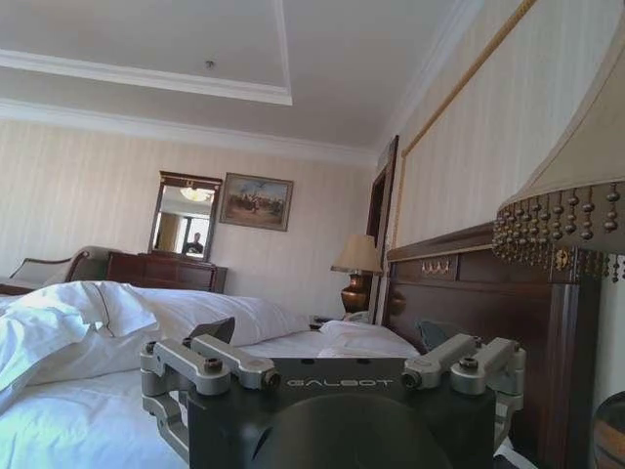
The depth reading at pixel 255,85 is 3.56 m.
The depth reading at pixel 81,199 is 4.50 m.
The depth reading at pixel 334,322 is 2.32 m.
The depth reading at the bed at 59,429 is 0.80 m.
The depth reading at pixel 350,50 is 2.63 m.
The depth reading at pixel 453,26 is 2.08 m.
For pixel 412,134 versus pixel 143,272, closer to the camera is pixel 412,134.
